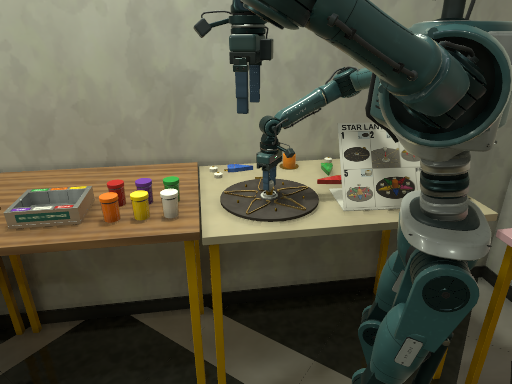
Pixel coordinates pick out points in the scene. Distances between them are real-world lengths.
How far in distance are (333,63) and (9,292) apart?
1.798 meters

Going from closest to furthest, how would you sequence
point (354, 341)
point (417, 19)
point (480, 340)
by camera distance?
point (480, 340) → point (417, 19) → point (354, 341)

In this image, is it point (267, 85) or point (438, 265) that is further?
point (267, 85)

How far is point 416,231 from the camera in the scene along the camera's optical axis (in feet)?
2.530

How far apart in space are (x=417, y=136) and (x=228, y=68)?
1.096 meters

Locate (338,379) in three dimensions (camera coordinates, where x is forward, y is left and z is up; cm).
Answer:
(156.9, -35.0, -79.6)

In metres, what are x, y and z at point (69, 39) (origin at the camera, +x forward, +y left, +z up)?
(1.406, 0.709, 0.580)

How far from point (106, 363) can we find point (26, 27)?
4.641 feet

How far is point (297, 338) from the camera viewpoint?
1.779 metres

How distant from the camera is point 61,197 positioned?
4.034 ft

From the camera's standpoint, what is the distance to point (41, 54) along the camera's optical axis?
1.411 metres

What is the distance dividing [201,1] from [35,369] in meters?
1.703

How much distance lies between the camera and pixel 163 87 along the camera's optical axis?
5.005ft

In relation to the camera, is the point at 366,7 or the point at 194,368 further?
the point at 194,368

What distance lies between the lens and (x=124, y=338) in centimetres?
178.4

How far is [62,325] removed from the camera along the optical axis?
73.42 inches

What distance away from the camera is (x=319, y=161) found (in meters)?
1.723

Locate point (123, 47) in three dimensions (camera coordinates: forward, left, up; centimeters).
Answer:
(144.5, 51.8, 56.5)

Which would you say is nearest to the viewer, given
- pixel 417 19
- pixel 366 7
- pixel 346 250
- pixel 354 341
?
pixel 366 7

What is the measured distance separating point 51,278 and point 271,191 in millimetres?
1221

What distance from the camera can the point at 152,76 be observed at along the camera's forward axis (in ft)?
4.929

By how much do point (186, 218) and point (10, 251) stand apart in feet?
1.589

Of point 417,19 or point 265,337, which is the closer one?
point 417,19
